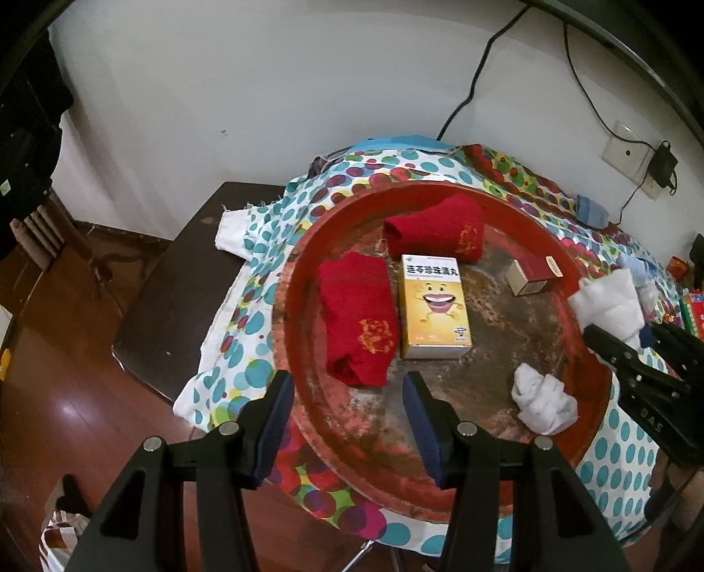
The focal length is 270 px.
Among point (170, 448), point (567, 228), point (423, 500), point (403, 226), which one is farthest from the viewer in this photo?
point (567, 228)

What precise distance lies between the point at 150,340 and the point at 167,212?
2.194ft

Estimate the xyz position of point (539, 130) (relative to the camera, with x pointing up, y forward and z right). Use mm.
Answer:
(272, 277, 301)

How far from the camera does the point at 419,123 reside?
358 mm

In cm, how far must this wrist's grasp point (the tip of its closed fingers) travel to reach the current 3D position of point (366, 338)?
4.7

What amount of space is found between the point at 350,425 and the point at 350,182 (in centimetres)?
26.8

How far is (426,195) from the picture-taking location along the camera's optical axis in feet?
0.925

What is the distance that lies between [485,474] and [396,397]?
5.90 inches

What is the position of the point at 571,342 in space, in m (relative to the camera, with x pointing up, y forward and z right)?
(-0.042, 0.214, 0.240)

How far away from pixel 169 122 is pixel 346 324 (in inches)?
28.01

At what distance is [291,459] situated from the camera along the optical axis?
173mm

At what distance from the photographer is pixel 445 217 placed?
0.227 m

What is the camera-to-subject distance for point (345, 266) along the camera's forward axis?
7.94 inches

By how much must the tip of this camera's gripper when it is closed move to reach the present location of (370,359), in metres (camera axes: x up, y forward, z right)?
(-0.001, 0.041, 0.015)

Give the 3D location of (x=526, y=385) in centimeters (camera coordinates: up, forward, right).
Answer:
(-6.6, 17.6, 14.5)

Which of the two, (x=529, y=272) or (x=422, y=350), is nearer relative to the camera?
(x=422, y=350)

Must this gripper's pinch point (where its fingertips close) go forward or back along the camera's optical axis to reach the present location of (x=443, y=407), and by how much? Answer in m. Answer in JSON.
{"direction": "back", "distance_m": 0.048}

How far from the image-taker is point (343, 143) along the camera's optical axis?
1.423 ft

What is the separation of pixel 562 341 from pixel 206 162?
0.789m

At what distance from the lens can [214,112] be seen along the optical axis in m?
0.426

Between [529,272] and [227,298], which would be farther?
[227,298]

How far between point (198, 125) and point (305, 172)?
30.2 cm

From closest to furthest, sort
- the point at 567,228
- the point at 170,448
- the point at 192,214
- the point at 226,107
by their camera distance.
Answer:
the point at 170,448 → the point at 567,228 → the point at 226,107 → the point at 192,214

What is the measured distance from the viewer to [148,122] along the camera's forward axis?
45.7 centimetres

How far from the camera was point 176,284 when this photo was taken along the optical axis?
1.417 ft

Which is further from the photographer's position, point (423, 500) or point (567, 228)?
point (567, 228)

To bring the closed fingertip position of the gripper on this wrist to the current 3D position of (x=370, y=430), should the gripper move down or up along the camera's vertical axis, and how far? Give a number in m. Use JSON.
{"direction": "down", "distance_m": 0.060}
